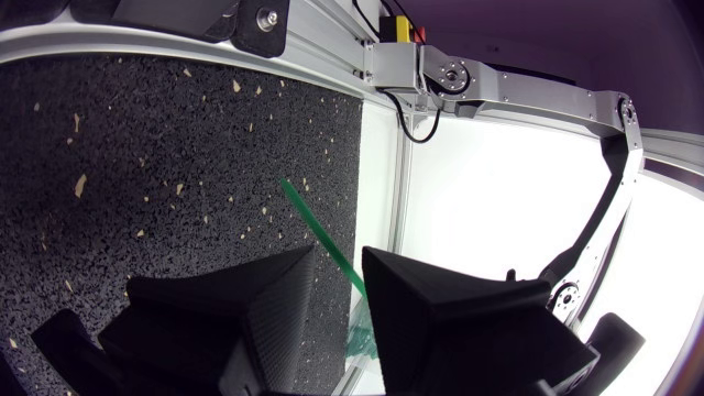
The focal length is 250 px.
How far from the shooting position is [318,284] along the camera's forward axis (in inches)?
11.23

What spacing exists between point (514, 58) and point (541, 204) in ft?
7.985

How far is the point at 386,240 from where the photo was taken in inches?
28.46

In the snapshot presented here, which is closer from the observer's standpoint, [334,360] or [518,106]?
[518,106]

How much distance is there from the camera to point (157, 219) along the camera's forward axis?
0.328 ft

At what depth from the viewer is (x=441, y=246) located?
0.725 m

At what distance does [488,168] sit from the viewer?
625mm

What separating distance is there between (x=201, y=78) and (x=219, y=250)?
0.341 feet

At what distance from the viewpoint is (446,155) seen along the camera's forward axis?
26.32 inches

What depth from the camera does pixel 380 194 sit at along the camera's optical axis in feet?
1.855

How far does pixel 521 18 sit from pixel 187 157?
2906 millimetres

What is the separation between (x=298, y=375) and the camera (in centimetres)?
26.0

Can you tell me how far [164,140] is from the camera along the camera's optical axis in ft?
0.324

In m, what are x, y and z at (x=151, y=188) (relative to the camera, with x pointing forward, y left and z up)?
(0.095, 0.092, -0.001)

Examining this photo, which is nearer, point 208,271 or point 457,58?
point 208,271

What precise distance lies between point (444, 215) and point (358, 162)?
1.530ft

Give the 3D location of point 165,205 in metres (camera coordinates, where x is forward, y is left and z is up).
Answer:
(0.104, 0.089, -0.010)

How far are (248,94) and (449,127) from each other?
62.8cm

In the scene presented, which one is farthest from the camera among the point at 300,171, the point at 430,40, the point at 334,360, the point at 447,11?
the point at 430,40

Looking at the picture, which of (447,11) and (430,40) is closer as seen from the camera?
(447,11)

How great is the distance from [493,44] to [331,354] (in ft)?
9.966

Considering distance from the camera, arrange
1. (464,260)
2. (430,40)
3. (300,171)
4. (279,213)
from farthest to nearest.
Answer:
1. (430,40)
2. (464,260)
3. (300,171)
4. (279,213)

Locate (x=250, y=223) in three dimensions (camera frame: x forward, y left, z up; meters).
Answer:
(0.168, 0.065, -0.027)
